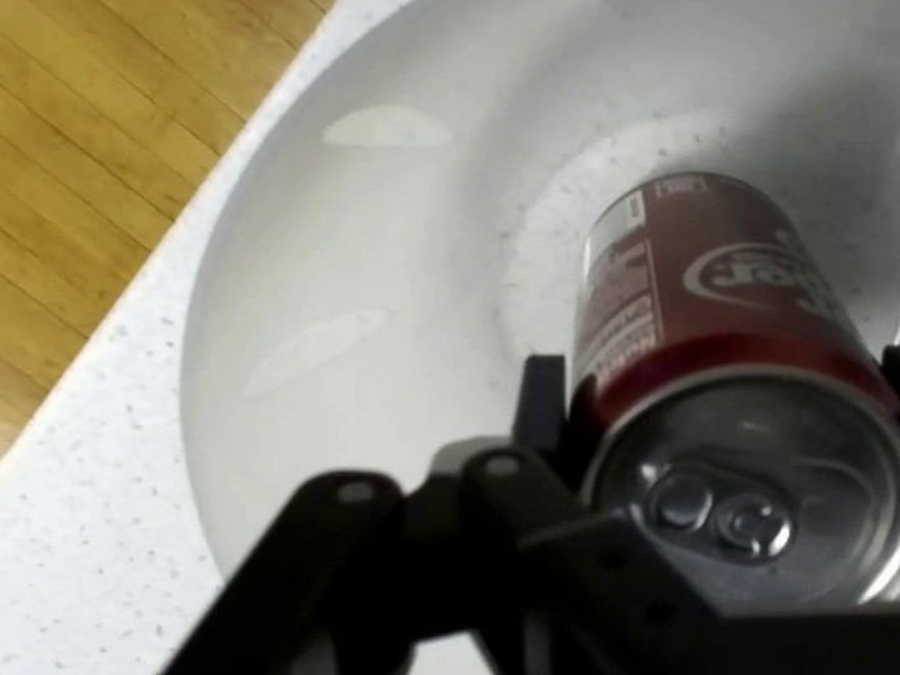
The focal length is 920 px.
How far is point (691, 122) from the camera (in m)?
0.224
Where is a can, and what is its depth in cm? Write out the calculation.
Pixel: (734, 405)
Edge pixels: (570, 420), (878, 370)
Apparent span = sqrt((878 - 570)**2 + (420 - 370)**2) = 312 px
True span ~ 4.7 cm
Distance from the camera = focal length * true span / apparent span = 920 * 4.7 / 312 = 13.9 cm
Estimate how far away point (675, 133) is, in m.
0.226
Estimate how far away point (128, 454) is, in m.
0.282
